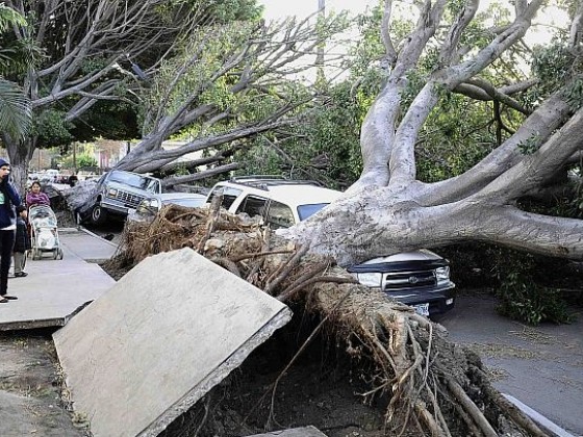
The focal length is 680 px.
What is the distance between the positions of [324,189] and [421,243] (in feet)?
7.62

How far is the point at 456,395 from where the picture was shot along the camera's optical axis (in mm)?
4844

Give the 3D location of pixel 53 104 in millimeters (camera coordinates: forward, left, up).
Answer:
(24354, 8517, 4082)

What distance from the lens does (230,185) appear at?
474 inches

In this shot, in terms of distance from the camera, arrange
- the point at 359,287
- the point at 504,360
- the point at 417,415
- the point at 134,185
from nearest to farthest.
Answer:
the point at 417,415, the point at 359,287, the point at 504,360, the point at 134,185

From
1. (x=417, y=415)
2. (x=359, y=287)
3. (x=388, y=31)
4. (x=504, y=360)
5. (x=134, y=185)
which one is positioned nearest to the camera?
(x=417, y=415)

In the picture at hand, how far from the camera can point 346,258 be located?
30.7 feet

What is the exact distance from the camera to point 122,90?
81.3ft

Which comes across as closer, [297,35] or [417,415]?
[417,415]

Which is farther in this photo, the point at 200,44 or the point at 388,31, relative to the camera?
the point at 200,44

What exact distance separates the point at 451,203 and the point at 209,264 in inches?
177

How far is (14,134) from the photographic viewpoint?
12610mm

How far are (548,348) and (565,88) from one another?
3.49 m

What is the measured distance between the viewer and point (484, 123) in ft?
43.7

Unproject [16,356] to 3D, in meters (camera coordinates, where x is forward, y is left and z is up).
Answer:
(6.91, 2.80, -1.40)

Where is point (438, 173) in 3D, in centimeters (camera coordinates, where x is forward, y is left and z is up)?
(1289, -280, 86)

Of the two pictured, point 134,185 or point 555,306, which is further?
point 134,185

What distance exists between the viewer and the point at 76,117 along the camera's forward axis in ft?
83.9

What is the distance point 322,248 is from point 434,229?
165 centimetres

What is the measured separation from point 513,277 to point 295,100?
38.0ft

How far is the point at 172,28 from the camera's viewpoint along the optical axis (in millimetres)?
25514

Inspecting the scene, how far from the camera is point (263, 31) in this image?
22.4m

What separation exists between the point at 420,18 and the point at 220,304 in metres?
8.83
